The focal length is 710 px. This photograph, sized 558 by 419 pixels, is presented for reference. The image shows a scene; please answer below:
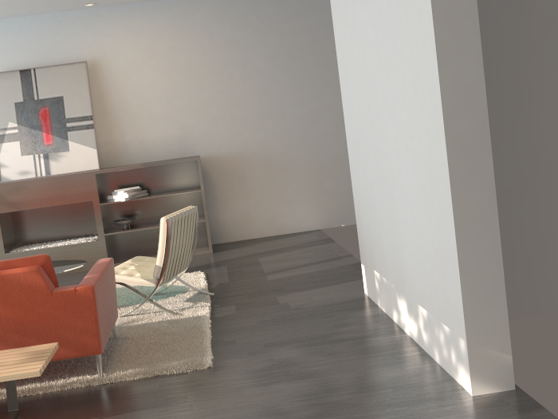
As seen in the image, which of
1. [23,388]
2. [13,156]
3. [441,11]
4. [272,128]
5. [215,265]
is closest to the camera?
[441,11]

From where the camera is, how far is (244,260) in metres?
7.76

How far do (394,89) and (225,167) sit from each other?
5089 mm

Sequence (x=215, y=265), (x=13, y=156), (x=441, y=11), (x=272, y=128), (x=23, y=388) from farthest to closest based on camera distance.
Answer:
(x=272, y=128) → (x=13, y=156) → (x=215, y=265) → (x=23, y=388) → (x=441, y=11)

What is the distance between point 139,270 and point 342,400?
272 centimetres

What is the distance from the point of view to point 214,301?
6.10 metres

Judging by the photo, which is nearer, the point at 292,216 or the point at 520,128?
the point at 520,128

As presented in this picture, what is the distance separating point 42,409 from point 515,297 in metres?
3.00

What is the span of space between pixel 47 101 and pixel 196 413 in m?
5.82

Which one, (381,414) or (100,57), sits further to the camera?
(100,57)

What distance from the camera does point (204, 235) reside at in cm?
893

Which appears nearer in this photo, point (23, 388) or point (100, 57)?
point (23, 388)

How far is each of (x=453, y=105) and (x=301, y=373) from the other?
1765 millimetres

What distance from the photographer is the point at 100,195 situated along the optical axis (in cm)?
839

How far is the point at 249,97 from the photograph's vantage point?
8.95 metres

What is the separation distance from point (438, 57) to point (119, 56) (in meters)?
6.13

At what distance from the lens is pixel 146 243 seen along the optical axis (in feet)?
29.0

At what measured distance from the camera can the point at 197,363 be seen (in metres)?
4.45

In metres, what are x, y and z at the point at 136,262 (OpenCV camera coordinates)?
(-1.25, 0.47, 6.15)

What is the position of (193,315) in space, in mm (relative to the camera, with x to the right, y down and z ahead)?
(-677, 835, 5569)

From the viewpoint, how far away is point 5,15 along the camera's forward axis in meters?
8.32

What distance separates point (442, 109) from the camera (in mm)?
3391

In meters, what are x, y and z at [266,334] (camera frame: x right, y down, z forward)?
(-0.09, 0.87, 4.96)
